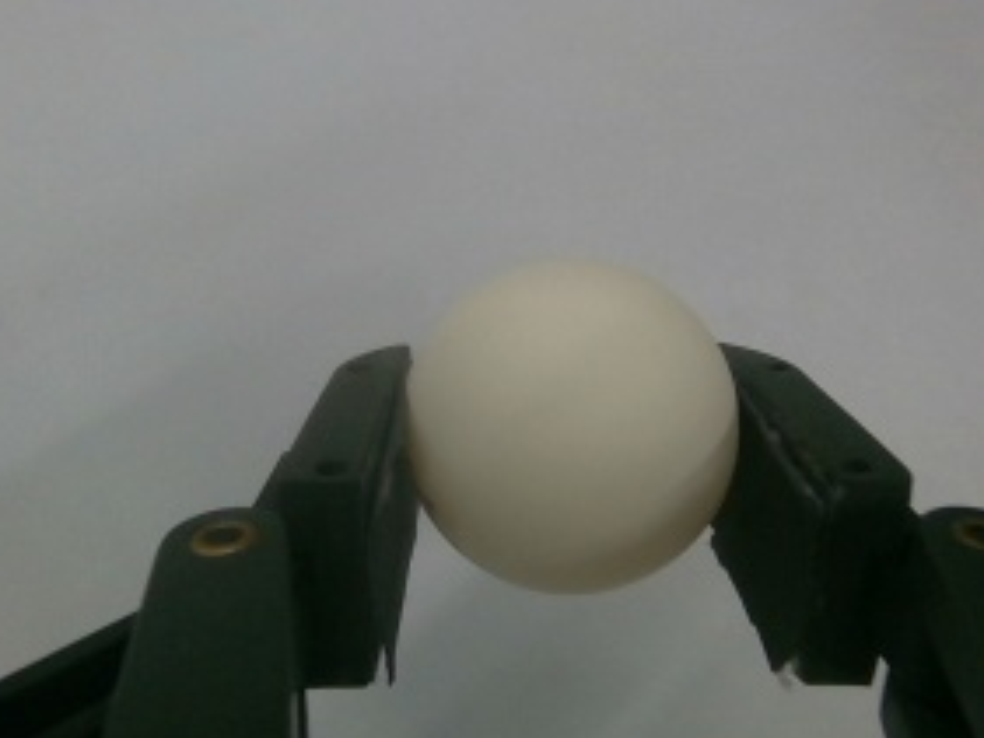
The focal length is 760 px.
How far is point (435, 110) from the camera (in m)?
0.23
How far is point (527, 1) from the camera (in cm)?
26.3
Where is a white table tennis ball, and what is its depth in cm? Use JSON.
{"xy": [572, 386], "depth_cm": 7.0}
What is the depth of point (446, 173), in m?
0.22
